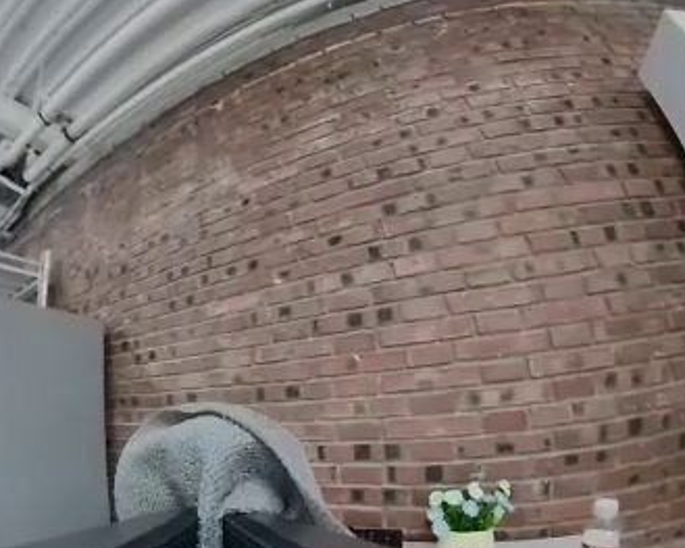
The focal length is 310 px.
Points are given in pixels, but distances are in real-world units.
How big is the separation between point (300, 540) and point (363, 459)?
2.612 feet

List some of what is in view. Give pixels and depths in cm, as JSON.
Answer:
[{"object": "soft grey cloth", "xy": [211, 449], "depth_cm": 9.2}]

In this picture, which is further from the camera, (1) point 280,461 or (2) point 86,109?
(2) point 86,109

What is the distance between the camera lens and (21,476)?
45.9cm

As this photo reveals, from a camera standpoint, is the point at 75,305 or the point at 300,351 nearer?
the point at 300,351

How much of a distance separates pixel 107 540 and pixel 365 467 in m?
0.832

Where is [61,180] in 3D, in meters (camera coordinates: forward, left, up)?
(1.472, 1.659, 0.719)

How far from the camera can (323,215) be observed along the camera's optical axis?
99.4cm

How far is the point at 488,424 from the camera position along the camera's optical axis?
740 mm

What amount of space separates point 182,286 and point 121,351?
0.392 meters

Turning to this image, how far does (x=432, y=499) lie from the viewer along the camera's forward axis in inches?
22.86

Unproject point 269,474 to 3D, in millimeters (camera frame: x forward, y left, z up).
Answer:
(97, 22, -72)

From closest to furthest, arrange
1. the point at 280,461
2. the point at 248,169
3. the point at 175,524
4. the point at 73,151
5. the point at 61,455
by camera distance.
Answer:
1. the point at 175,524
2. the point at 280,461
3. the point at 61,455
4. the point at 248,169
5. the point at 73,151

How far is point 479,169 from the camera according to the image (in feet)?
3.103

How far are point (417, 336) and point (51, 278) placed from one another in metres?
1.823

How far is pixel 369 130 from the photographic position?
105.6cm

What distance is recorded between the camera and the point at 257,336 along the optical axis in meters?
0.915

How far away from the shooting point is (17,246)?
148.0cm
